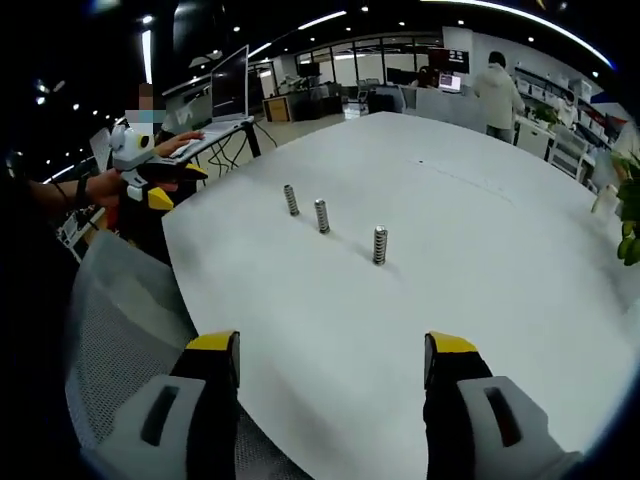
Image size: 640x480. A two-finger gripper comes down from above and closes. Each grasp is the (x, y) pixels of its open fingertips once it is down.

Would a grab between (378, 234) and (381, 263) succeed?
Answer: Yes

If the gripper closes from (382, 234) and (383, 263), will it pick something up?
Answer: Yes

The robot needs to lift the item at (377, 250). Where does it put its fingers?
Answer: [[363, 238], [397, 258]]

